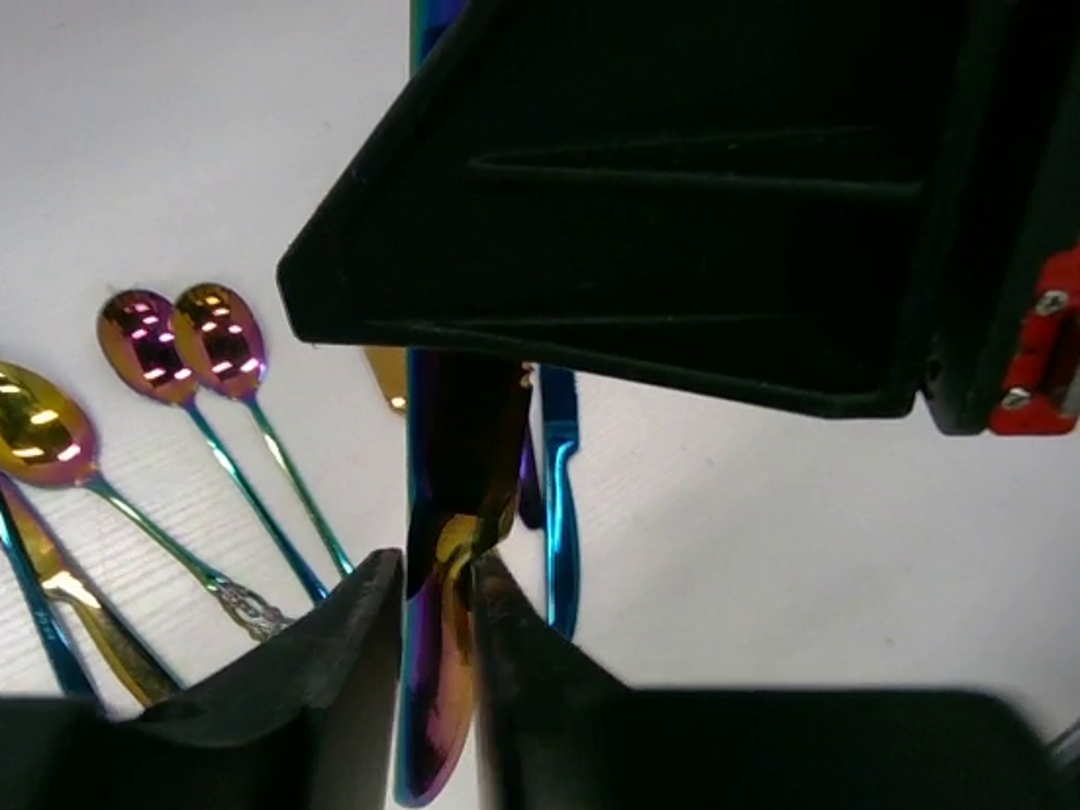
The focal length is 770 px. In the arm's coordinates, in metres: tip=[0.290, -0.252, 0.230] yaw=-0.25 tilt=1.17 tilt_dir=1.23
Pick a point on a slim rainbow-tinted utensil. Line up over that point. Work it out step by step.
Slim rainbow-tinted utensil: pixel (430, 708)
Going straight down, the gripper lands at: (436, 569)
Gap right in the image ≈ 0.001 m
Gap up in the image ≈ -0.027 m
Image right, in the arm's axes = (cos(yaw), sin(yaw)) = (cos(-0.25), sin(-0.25)) = (0.969, -0.247)
Image up, in the arm's axes = (-sin(yaw), cos(yaw)) = (0.247, 0.969)
Move = gap right × image right + gap up × image up = 0.001 × (0.969, -0.247) + (-0.027) × (0.247, 0.969) = (-0.006, -0.026) m
Goal = tip + move = (0.290, -0.252) + (-0.006, -0.026) = (0.284, -0.278) m
Distance to move = √((-0.006)² + (-0.026)²) = 0.027 m
Already lined up (within 0.02 m)? 0.027 ≥ 0.02, so no
